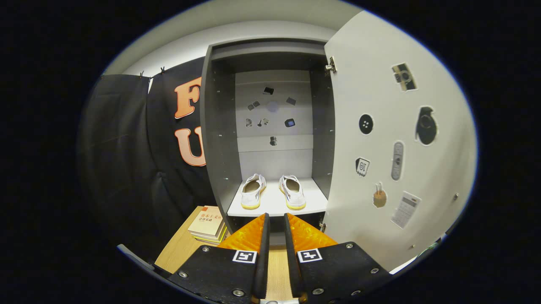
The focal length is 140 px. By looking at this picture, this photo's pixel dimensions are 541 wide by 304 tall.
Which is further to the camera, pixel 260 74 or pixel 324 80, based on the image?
pixel 260 74

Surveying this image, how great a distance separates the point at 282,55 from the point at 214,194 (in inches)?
20.40

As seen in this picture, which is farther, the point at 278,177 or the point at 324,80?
the point at 278,177

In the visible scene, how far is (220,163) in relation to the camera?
39.7cm

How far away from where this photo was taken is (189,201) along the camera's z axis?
88.9 cm

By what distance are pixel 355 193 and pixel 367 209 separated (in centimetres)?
5.3

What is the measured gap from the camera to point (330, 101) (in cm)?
35.5

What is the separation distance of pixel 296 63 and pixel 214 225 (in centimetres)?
85.1

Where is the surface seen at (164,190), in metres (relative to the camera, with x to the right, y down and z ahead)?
(-0.866, 0.298, 0.802)

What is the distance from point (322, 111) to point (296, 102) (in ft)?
0.588

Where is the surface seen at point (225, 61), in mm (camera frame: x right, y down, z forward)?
(-159, -356, 322)

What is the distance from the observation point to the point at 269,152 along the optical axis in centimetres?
62.5

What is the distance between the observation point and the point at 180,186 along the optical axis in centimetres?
85.2

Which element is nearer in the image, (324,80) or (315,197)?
(324,80)

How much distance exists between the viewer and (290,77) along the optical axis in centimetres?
53.6

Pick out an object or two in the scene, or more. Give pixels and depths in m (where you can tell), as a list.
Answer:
- white shelf [315, 202]: 0.434 m
- wooden table [177, 253]
- shoe cabinet door [393, 139]

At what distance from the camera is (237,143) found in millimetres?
596

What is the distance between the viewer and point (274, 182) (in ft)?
2.057
